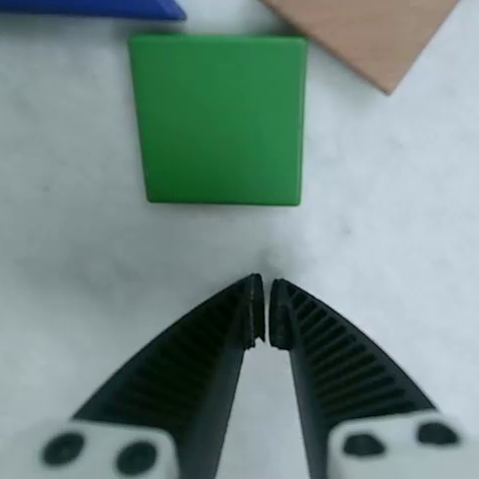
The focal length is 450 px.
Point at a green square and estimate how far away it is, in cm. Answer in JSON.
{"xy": [221, 99], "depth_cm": 9.5}
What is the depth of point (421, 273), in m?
0.120
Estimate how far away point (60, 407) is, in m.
0.139
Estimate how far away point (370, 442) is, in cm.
7.4
